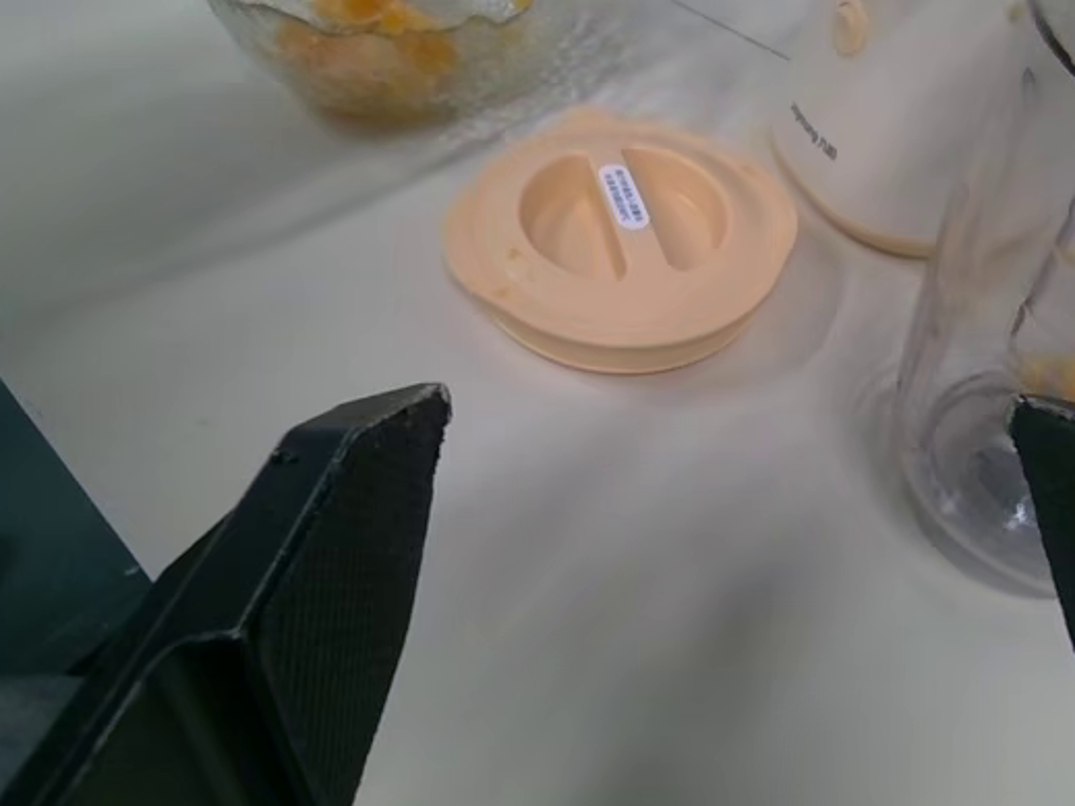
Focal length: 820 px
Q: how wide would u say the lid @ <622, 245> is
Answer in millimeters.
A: 122 mm.
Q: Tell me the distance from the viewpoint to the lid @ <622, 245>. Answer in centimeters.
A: 30.9 cm.
